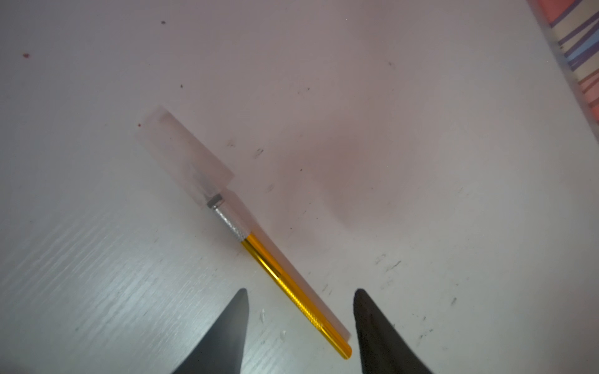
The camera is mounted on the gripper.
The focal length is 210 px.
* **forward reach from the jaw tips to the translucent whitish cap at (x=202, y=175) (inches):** 1.2
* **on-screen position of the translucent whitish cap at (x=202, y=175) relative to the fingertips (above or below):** above
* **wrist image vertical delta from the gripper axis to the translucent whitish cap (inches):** up by 1.8
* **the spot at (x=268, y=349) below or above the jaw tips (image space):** below
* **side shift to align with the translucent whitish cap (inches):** left by 1.9
